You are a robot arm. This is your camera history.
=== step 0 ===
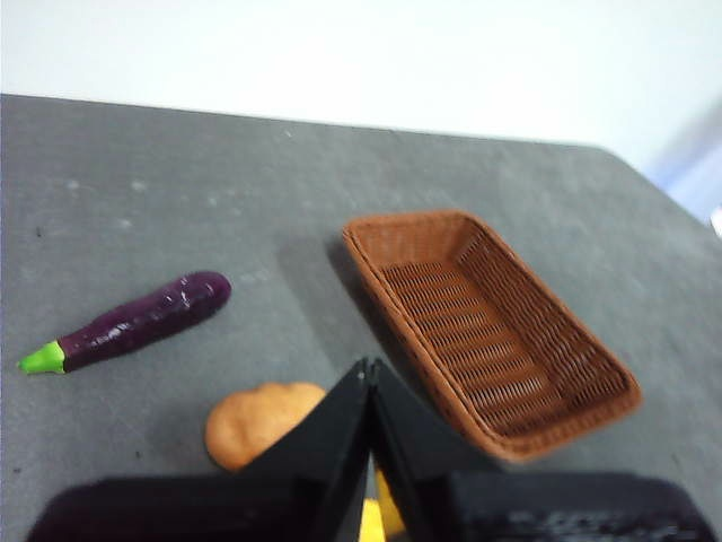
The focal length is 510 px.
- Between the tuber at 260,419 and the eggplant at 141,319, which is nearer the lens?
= tuber
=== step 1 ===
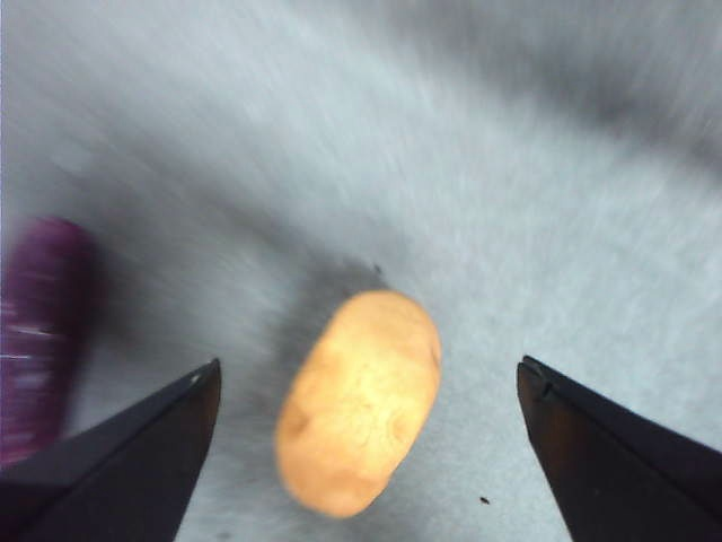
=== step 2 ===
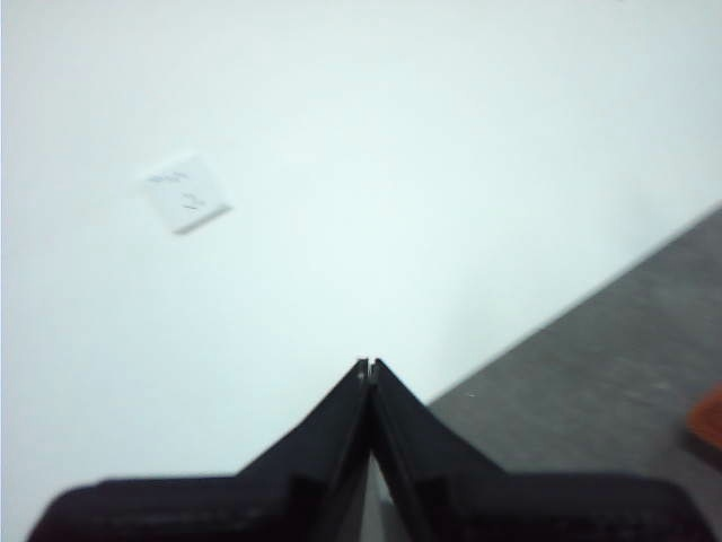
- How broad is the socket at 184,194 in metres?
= 0.095
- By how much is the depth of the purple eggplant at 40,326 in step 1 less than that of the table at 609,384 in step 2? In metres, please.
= 0.528
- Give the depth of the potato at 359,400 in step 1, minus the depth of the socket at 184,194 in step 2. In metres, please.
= -0.539
